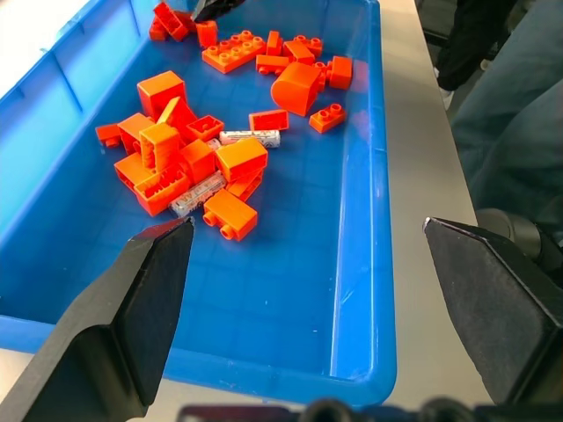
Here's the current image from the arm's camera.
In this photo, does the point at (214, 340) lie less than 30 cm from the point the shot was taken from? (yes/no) Yes.
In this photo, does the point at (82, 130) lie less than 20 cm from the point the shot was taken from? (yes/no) No.
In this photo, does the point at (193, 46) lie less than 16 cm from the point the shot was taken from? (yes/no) No.
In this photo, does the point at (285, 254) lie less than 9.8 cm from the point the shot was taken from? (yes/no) No.
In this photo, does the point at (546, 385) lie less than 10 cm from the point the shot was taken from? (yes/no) Yes.
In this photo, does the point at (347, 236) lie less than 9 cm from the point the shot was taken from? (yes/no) No.
